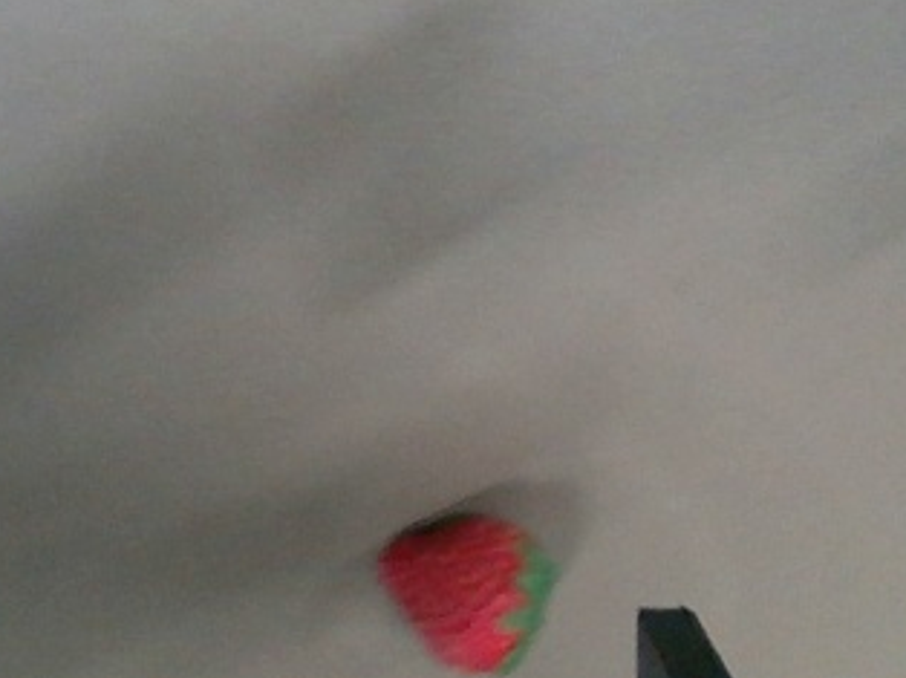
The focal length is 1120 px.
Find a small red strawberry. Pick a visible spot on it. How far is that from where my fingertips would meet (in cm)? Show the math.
Where the fingertips would meet: pixel (311, 624), depth ≈ 16.4 cm
Small red strawberry: pixel (471, 581), depth ≈ 23.4 cm
Forward = object depth − fingertip depth = 23.4 − 16.4 = 7.0 cm
Right of the fingertips ≈ 2.9 cm
Down from the fingertips ≈ 1.6 cm
Distance = √(forward² + right² + down²) = √(7.0² + 2.9² + 1.6²) = 7.7 cm
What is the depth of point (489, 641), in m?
0.232
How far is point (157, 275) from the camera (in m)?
0.224
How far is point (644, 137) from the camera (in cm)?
22.0
